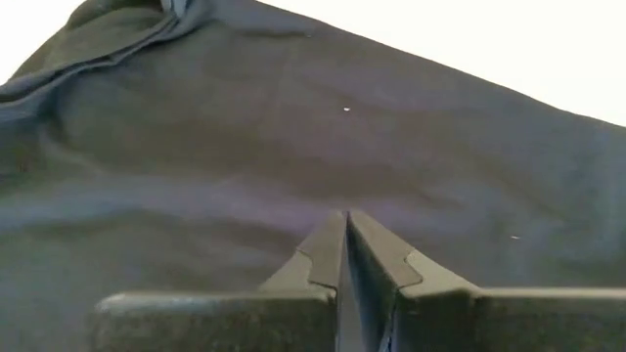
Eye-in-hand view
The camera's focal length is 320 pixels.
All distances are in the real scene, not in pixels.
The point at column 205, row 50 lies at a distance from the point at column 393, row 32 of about 13 centimetres.
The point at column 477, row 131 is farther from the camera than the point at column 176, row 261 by 3 centimetres.
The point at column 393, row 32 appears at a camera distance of 23 centimetres.
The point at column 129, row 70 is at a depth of 20 centimetres.
